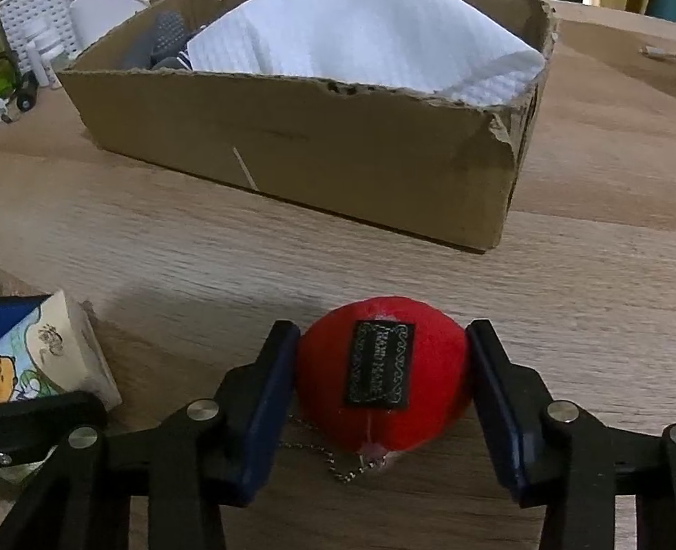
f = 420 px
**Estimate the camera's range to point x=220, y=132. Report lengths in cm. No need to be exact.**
16 cm

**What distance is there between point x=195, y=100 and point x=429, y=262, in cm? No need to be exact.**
11 cm

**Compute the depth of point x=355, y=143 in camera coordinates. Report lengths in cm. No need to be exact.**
14 cm

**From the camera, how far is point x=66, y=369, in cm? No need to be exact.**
12 cm

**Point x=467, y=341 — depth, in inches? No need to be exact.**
4 in

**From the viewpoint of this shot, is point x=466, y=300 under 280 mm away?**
Yes

